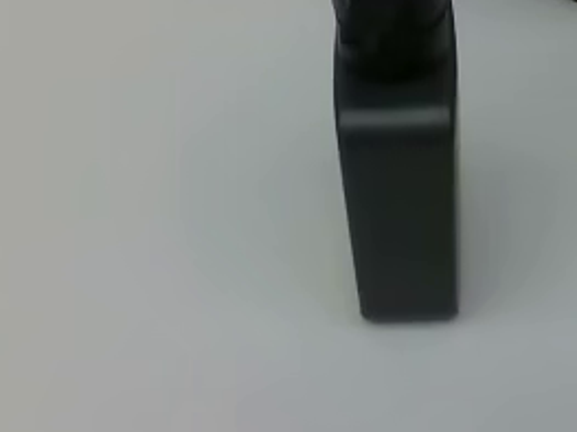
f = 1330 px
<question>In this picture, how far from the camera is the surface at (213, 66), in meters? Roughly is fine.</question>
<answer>0.52</answer>
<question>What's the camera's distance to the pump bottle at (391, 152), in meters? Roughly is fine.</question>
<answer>0.36</answer>
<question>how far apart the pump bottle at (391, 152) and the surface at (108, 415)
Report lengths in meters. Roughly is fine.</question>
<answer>0.13</answer>
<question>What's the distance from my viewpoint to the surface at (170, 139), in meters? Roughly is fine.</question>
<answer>0.50</answer>
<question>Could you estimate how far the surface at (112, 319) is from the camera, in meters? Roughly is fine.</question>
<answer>0.45</answer>
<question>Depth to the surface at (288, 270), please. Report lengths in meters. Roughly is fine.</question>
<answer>0.46</answer>
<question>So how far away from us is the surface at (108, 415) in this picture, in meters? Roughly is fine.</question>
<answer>0.43</answer>
